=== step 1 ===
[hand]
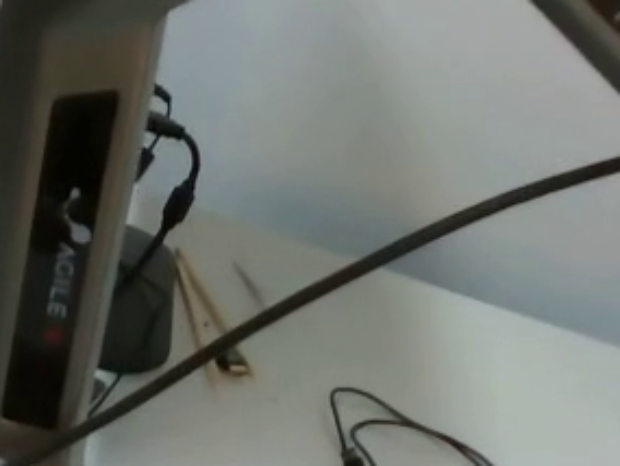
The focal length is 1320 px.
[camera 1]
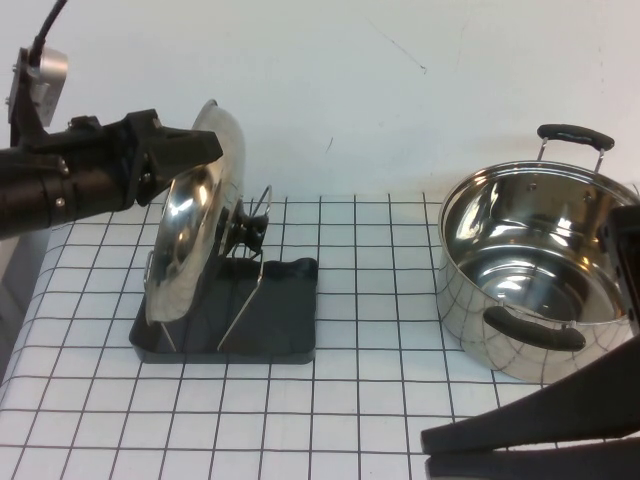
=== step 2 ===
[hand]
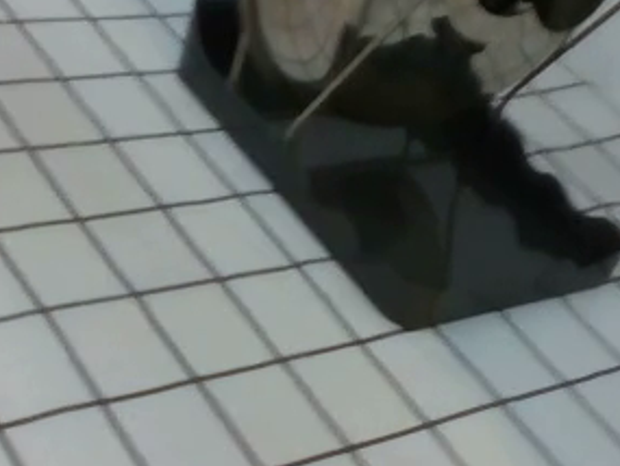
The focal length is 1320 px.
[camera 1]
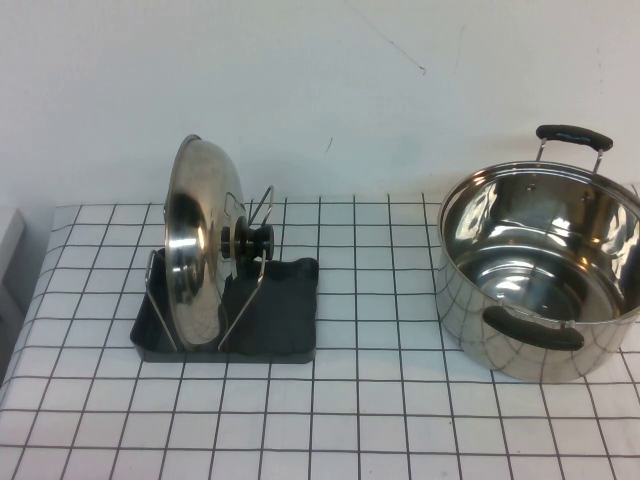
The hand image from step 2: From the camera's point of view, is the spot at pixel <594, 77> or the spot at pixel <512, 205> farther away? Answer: the spot at pixel <594, 77>
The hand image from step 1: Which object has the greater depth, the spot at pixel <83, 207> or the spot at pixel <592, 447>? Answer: the spot at pixel <592, 447>
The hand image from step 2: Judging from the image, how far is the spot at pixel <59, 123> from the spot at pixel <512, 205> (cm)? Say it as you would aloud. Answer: twenty-three centimetres
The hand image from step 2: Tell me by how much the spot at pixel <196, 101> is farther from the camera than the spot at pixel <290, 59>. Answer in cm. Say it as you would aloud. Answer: nine centimetres
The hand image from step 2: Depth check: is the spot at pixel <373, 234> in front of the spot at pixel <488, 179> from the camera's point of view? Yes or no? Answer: yes
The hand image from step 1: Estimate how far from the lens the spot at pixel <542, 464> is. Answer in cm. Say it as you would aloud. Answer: ninety-nine centimetres
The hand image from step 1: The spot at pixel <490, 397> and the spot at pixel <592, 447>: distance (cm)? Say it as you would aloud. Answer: nine centimetres
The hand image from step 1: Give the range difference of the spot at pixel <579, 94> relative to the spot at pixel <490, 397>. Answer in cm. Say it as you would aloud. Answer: twenty centimetres
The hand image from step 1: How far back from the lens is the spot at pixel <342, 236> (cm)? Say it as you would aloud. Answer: one hundred thirty centimetres
